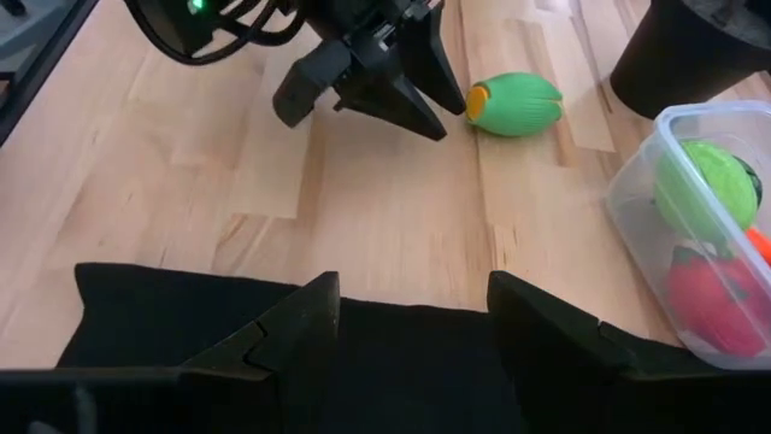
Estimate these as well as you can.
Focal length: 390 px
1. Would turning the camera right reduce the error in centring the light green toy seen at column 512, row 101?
yes
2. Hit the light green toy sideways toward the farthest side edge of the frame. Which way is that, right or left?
left
